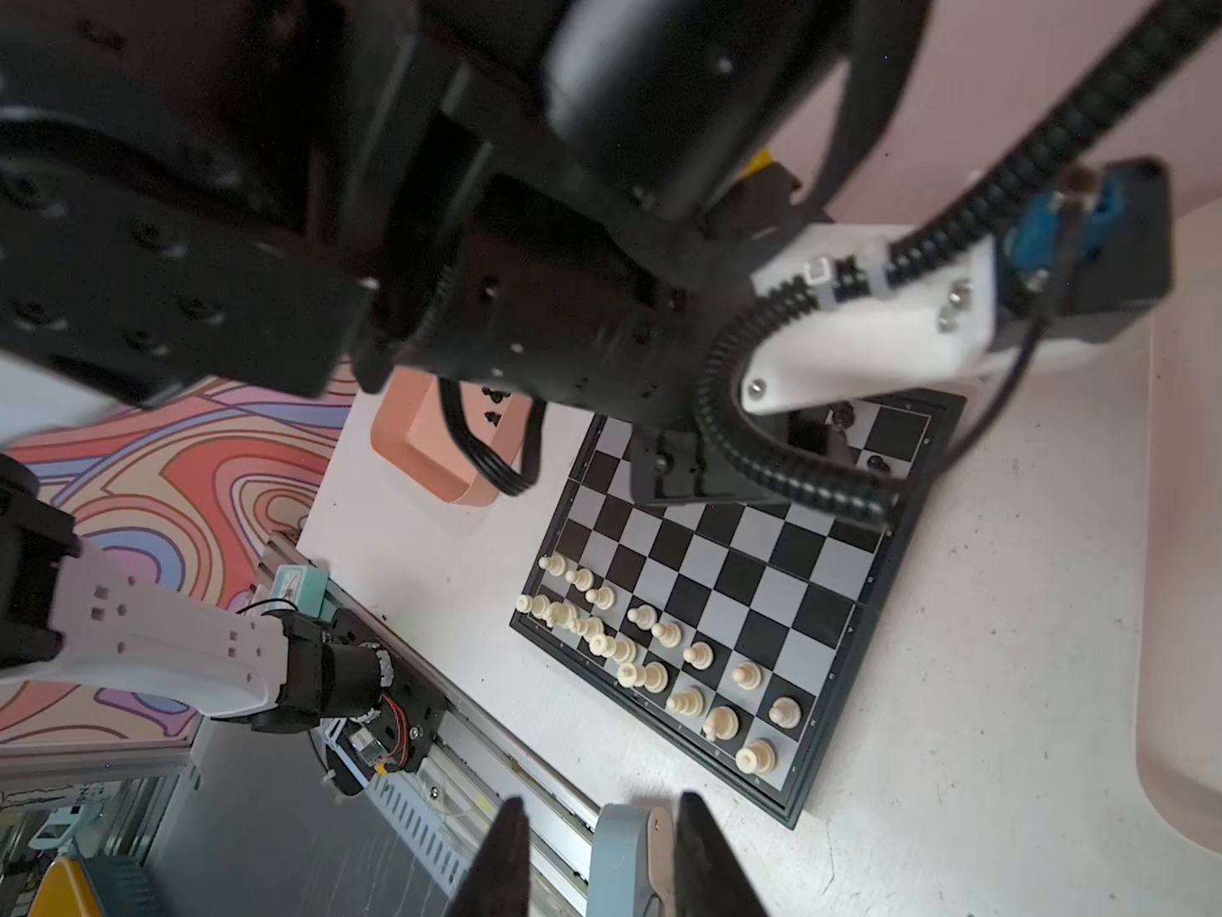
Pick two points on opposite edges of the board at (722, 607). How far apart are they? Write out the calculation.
Physical size: about 24.4 cm
Edge pixels: (545, 536), (859, 663)
Size in pixels = sqrt((859 - 545)^2 + (663 - 536)^2) = 339 px
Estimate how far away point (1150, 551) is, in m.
0.276
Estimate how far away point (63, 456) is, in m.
0.587
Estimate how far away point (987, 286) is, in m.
0.136
